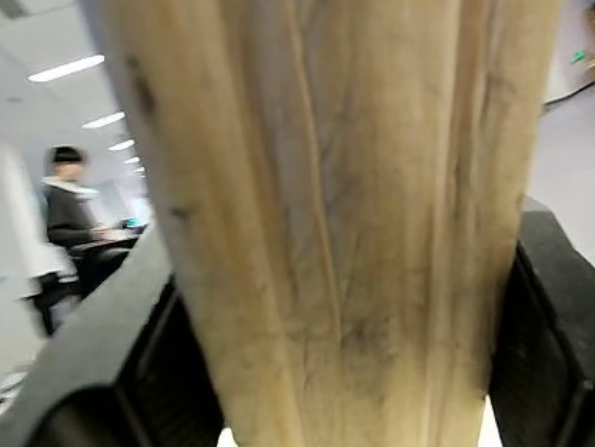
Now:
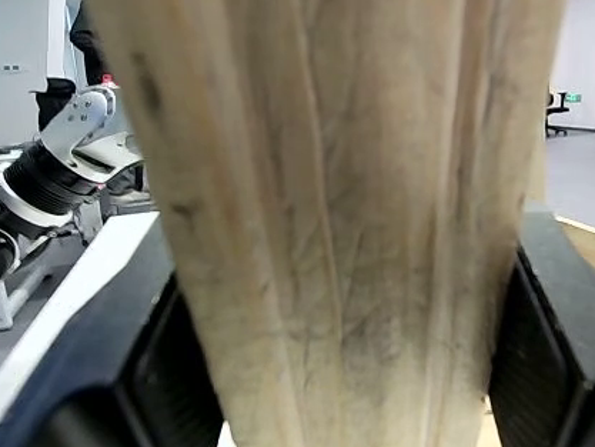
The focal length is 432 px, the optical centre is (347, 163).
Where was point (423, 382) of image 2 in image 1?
moved
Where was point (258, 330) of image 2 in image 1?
moved
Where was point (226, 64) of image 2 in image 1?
moved
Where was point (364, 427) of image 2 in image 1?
moved
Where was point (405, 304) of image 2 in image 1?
moved
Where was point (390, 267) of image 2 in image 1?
moved
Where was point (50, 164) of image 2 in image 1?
out of view
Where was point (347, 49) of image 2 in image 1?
moved
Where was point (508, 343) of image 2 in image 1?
on the gripper
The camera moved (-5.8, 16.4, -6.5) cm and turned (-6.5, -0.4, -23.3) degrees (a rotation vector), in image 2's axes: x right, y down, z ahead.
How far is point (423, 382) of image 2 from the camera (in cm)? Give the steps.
Same point in image 1: it moved, so can't triangulate
Estimated depth ≈ 6.9 cm
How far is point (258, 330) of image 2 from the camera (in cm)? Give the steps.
Same point in image 1: it moved, so can't triangulate
Estimated depth ≈ 6.1 cm
